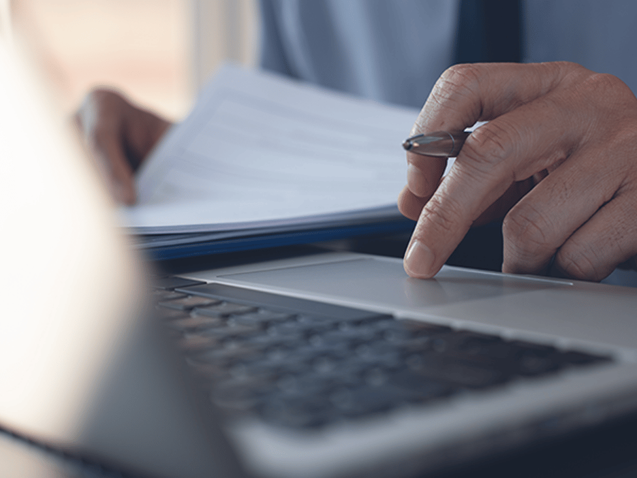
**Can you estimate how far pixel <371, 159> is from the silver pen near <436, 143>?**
15.4 centimeters

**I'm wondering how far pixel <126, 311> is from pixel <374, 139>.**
33.1 centimeters

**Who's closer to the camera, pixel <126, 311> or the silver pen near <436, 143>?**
pixel <126, 311>

